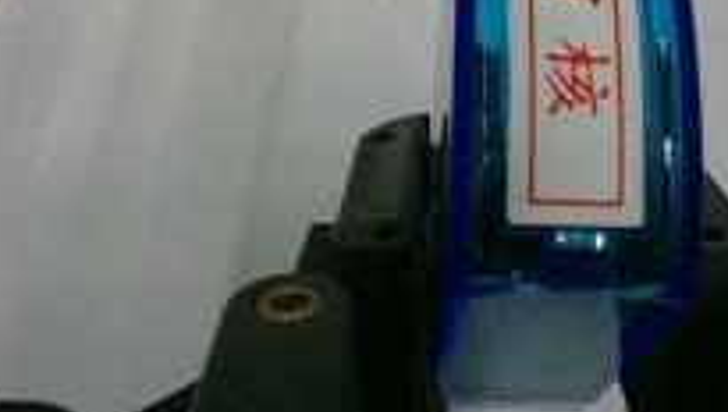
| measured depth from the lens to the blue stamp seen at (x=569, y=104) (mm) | 56 |
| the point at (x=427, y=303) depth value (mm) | 78 |
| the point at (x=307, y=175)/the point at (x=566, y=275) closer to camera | point at (x=566, y=275) |
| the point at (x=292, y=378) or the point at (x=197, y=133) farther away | point at (x=197, y=133) |
